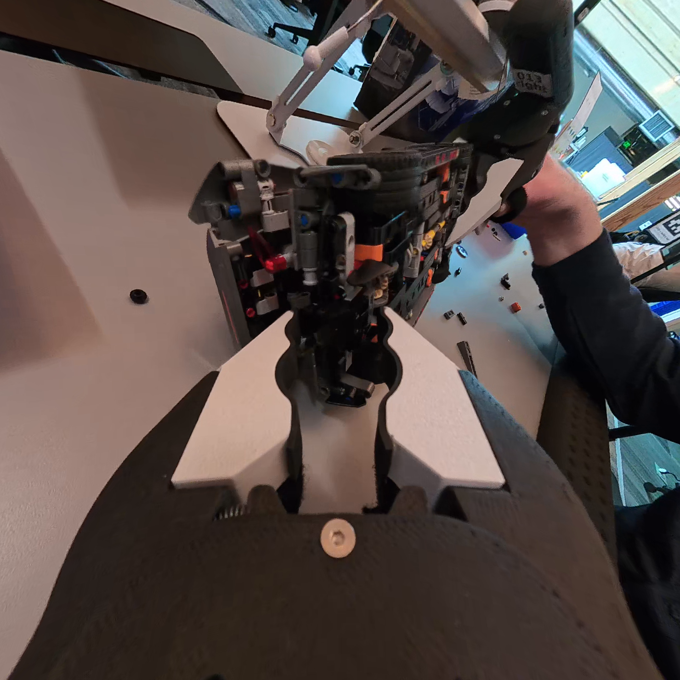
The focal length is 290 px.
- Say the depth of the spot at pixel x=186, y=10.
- Close to 14.1in.
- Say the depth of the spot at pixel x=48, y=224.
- Close to 6.1in.
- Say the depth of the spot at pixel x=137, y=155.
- Close to 8.3in.
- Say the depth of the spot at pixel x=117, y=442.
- Close to 5.0in.
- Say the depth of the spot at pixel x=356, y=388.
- Close to 6.0in.
